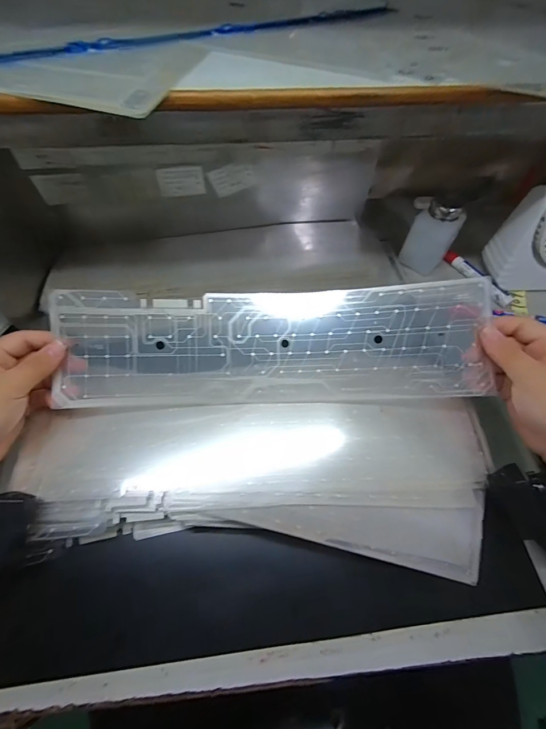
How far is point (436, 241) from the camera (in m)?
0.44
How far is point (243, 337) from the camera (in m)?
0.32
